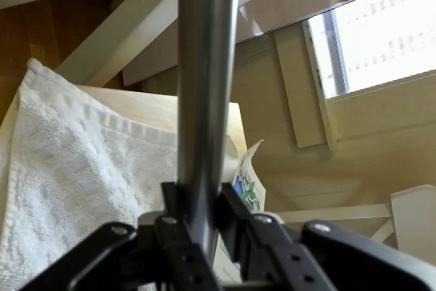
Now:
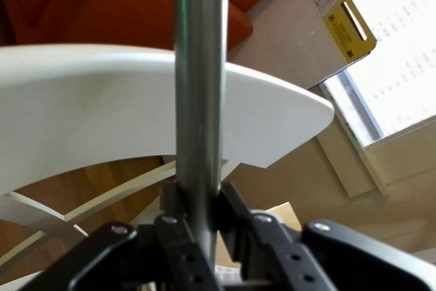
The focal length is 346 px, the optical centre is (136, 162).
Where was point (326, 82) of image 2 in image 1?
[310, 20]
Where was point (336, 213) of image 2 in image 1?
[280, 163]
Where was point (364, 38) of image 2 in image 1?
out of view
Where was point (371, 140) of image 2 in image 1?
[335, 93]
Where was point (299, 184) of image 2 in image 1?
[253, 127]
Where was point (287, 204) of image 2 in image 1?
[235, 104]
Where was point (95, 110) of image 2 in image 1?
out of view
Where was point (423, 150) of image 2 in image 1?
[380, 112]
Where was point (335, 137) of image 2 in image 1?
[302, 83]
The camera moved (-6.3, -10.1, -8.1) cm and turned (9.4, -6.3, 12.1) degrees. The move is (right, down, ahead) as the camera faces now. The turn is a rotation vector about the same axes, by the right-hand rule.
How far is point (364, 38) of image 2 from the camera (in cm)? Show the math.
Match in image 1: out of view, so can't triangulate
Estimated depth: about 99.0 cm
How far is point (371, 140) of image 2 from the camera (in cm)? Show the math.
Match in image 1: (335, 93)
Lens distortion: small
With the camera's turn undone = (335, 93) rotated by (-9.4, 6.3, -12.1) degrees = (368, 102)
Disparity in y = 102 - 140 = -38 px
Pixels from centre = 102 - 162 = -60 px
Depth = (focal length * move down - pixels from centre * move ahead) / disparity = (346 * (-10.1) - (-60) * (-8.1)) / (-38) = (-3494.6 - 486) / (-38) = -3980.6 / (-38) = 104.8 cm
